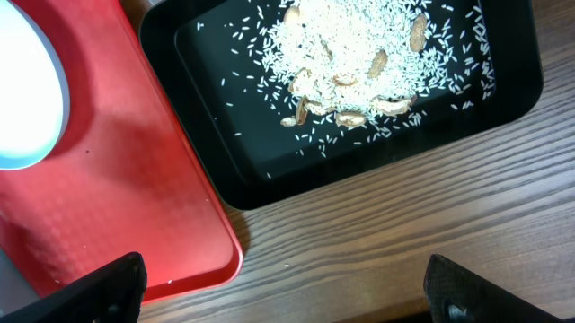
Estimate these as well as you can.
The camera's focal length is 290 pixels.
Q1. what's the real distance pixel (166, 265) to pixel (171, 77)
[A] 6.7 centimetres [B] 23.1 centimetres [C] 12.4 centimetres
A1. [B]

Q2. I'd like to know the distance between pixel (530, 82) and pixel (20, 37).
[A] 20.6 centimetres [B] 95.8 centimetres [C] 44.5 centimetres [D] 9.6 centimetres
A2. [C]

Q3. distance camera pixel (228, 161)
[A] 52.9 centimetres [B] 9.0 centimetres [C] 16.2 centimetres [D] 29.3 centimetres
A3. [D]

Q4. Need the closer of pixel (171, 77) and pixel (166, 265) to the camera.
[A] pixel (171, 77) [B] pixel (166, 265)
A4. [A]

